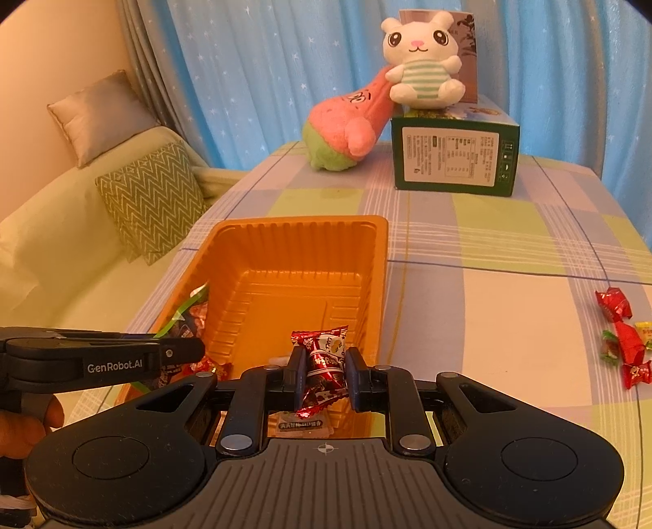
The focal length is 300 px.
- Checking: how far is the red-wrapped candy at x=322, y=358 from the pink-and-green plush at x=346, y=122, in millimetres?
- around 473 millimetres
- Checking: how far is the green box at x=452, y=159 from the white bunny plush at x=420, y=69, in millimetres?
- around 150 millimetres
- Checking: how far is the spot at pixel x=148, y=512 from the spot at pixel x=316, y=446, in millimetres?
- around 36 millimetres
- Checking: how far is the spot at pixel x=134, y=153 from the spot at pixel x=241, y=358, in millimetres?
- around 1173 millimetres
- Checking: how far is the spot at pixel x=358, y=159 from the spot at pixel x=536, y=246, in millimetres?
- around 350 millimetres
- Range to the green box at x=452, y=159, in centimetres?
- around 41.7 centimetres
